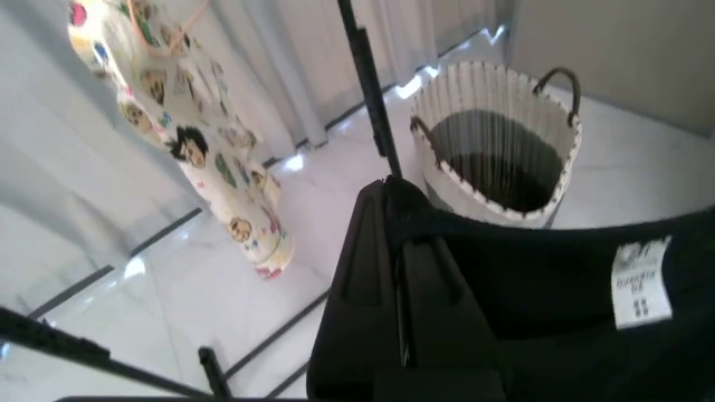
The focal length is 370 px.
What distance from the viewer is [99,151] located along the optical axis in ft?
3.936

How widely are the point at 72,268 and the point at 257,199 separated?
1.274 meters

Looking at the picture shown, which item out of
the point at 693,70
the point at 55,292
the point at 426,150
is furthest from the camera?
the point at 55,292

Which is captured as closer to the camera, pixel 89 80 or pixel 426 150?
pixel 426 150

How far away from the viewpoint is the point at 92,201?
1.278 metres

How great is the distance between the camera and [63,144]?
1.129 meters

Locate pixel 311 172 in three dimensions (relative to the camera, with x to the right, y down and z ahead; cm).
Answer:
(-18.2, -12.0, 150.3)

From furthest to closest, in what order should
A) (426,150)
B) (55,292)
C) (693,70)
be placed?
(55,292) > (693,70) > (426,150)

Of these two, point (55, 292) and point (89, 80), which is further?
point (55, 292)

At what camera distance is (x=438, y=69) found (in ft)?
5.558

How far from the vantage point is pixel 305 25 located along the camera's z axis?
1.321 m

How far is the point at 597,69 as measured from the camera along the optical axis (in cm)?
127.7

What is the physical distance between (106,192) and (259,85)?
674 mm

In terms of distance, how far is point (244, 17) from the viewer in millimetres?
1177

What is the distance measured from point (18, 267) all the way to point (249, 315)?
85.7 cm

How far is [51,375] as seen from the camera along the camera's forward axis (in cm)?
121.0

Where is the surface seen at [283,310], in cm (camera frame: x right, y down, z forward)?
(-22.6, 34.5, 113.8)

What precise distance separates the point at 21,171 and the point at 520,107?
4.830 ft

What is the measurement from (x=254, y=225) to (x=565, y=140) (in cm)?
68.7

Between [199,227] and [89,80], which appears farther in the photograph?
[199,227]

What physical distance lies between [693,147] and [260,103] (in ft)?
4.782

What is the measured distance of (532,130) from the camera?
92.3cm

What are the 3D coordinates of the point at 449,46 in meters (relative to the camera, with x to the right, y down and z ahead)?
(0.461, -0.758, 1.758)
